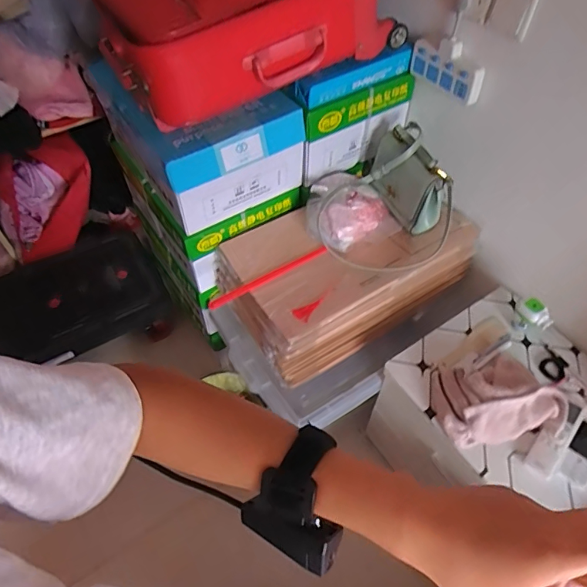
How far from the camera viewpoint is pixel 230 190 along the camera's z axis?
99.2cm

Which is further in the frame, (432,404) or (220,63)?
(432,404)

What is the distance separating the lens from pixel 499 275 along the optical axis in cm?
113.8

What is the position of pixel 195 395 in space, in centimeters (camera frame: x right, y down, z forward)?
(-7.0, 7.2, 32.8)

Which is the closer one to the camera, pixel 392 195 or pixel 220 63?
pixel 220 63

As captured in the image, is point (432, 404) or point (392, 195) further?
point (392, 195)

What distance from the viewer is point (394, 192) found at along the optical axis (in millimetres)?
1094

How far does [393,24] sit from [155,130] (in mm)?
522

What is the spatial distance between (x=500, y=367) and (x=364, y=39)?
713 millimetres

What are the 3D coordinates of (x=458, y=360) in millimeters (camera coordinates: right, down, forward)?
(360, 147, 1007)

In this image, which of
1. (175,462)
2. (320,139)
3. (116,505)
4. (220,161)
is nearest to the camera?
(175,462)

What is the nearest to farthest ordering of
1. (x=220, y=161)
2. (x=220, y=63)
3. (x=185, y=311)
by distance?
(x=220, y=63) < (x=220, y=161) < (x=185, y=311)

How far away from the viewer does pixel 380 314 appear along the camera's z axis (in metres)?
1.083

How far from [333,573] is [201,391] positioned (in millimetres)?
1452

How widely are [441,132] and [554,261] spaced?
0.396 metres

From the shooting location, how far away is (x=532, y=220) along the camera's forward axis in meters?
1.066

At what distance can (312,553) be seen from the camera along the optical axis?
12.34 inches

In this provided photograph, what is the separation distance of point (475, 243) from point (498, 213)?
0.292ft

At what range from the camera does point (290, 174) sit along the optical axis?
1.049 m

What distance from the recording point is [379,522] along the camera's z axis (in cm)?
27.9

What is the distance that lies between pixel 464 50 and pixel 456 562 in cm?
92.8

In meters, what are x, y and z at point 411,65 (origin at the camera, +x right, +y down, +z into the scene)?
(0.258, -0.501, 1.014)

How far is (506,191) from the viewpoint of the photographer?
1.063m
